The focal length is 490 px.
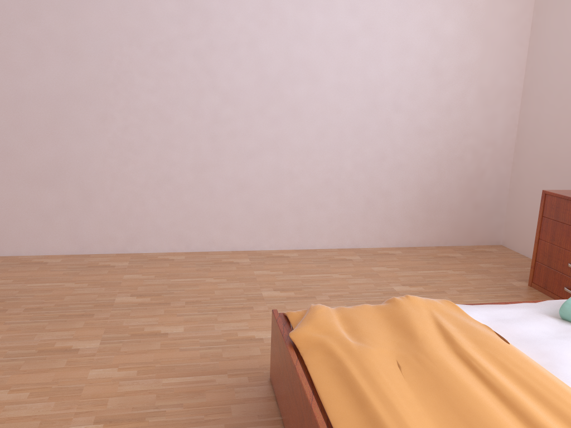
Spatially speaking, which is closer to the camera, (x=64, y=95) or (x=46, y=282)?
(x=46, y=282)

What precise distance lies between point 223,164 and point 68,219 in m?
1.13

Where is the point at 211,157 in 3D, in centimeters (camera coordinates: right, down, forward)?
(-52, -40, 348)

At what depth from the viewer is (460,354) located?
60.9 inches

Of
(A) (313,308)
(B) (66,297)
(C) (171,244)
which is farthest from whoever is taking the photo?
(C) (171,244)

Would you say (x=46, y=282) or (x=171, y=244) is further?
(x=171, y=244)

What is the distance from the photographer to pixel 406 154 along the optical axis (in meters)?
3.75

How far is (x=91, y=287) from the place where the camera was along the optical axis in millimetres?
2865

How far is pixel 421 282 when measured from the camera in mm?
3141

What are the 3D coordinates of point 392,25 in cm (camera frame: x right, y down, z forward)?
(76, -134, 351)

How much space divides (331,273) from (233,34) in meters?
1.73

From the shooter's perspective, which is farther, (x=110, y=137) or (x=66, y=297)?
(x=110, y=137)

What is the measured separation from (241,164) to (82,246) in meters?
1.25

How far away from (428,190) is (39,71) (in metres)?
2.86

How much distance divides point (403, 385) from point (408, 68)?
276 cm

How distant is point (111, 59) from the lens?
3220mm

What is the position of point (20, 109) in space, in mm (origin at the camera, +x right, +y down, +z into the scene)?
(-1706, -673, 3181)

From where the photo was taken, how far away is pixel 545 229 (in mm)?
3015

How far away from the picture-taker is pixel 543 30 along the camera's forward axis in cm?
359

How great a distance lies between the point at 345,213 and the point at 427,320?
202 cm

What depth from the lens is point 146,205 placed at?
137 inches

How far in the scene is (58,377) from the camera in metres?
1.95

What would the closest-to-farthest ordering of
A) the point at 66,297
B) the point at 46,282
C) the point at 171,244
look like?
the point at 66,297, the point at 46,282, the point at 171,244
